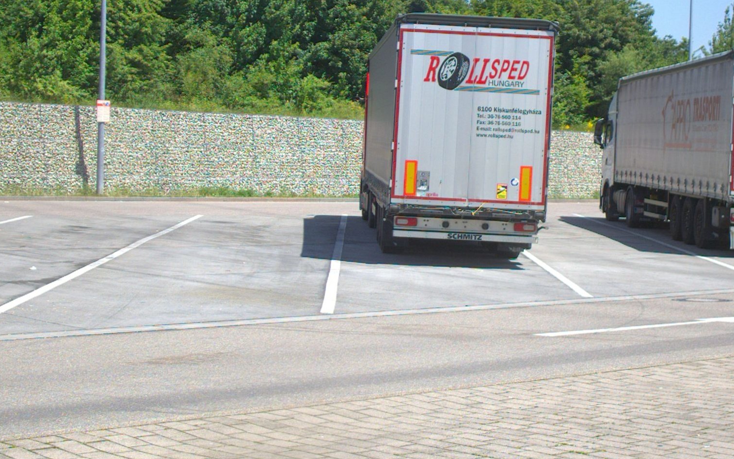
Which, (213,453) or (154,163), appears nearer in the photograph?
(213,453)

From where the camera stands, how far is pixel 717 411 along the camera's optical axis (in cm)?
1029

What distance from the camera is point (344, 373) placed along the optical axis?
12867mm

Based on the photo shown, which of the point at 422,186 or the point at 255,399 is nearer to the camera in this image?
the point at 255,399

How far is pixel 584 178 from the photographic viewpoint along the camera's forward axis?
212 feet

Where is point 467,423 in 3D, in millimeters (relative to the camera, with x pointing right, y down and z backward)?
(580, 1115, -9619)

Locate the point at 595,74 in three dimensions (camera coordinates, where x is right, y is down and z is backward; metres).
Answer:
(9.51, -6.42, -69.27)

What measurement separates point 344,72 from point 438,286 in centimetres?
3727

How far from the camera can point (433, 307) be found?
20.3m

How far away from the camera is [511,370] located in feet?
43.3

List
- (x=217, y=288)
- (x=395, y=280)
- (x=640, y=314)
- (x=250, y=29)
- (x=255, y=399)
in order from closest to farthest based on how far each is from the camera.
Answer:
1. (x=255, y=399)
2. (x=640, y=314)
3. (x=217, y=288)
4. (x=395, y=280)
5. (x=250, y=29)

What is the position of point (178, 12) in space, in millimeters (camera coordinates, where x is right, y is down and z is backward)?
(-6336, -7239, -55684)

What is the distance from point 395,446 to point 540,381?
3.83 meters

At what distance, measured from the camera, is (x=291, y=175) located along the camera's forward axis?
5355 cm

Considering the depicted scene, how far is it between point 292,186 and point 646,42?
2408 centimetres

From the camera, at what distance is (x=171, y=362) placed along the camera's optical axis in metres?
13.7

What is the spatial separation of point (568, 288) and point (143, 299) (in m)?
6.74

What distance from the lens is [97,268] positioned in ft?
76.8

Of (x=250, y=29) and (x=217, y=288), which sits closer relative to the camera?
(x=217, y=288)

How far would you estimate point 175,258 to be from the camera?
84.9ft

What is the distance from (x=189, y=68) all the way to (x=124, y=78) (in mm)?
3552

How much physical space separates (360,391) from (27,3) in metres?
42.9

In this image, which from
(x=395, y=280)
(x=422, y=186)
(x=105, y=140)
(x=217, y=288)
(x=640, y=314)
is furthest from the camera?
(x=105, y=140)
